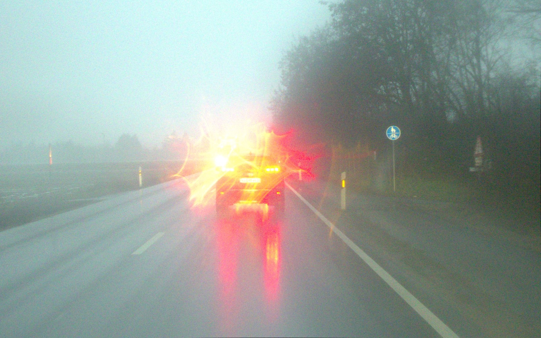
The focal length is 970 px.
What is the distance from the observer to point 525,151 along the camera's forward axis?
1038 inches

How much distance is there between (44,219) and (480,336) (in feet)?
62.7

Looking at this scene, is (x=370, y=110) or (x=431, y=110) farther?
(x=431, y=110)

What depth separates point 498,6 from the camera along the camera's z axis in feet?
92.1

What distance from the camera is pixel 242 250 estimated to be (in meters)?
23.4

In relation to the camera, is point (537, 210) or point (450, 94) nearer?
point (537, 210)

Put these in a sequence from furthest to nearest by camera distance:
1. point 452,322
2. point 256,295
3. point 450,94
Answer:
point 450,94 > point 256,295 > point 452,322

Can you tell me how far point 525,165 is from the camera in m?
25.6

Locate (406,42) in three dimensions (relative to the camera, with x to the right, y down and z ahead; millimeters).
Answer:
(6910, -6168, 48517)

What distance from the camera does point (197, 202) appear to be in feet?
76.3

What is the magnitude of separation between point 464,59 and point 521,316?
36678mm

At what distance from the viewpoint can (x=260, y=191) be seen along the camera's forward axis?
2337 cm

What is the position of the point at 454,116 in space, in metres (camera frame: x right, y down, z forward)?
(8.96, -2.35, 46.50)

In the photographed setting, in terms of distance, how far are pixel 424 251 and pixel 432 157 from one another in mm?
28051

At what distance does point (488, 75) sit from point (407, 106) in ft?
24.9

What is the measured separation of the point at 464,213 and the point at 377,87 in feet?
44.2

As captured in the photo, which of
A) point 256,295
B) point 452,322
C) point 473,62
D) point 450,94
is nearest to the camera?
point 452,322

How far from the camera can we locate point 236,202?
23.5 m

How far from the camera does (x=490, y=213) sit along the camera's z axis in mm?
28126

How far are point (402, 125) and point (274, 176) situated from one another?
61.6 ft

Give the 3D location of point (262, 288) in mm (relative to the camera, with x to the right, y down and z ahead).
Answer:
(-157, 2954, 23270)

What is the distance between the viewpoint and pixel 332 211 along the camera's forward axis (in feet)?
76.4

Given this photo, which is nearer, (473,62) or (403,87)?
(403,87)
